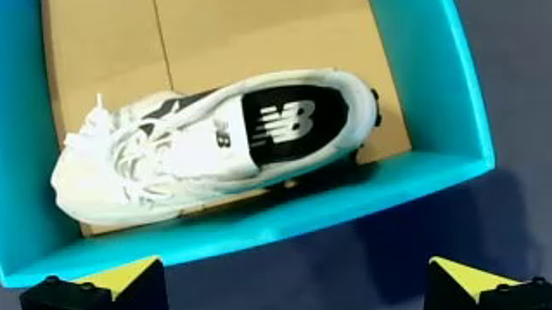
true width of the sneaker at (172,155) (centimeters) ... 7
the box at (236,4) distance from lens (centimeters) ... 34
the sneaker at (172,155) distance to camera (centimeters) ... 24
